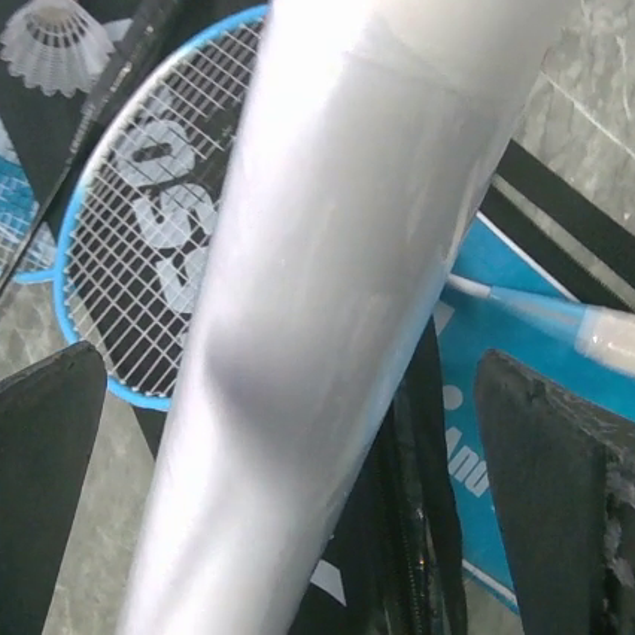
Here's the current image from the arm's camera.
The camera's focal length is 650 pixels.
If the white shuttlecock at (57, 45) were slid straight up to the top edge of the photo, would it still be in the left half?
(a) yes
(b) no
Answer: a
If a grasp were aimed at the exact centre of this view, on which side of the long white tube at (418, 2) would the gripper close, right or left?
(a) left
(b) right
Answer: a
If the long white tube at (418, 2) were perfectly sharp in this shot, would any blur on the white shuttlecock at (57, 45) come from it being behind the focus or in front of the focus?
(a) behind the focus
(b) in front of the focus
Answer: a
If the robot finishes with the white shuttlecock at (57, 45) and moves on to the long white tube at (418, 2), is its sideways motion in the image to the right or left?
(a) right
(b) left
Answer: a
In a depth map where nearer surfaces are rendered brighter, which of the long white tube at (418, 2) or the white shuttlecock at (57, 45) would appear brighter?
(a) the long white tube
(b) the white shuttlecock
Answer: a
